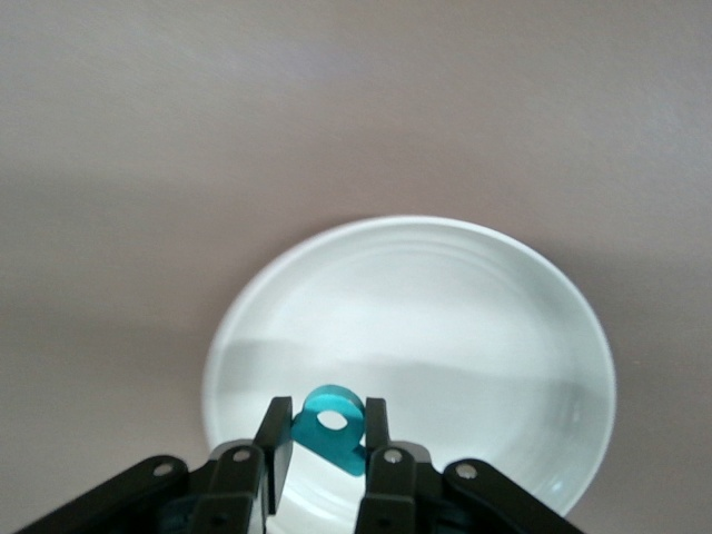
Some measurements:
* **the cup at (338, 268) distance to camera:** cup not visible
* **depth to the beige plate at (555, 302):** 202 millimetres
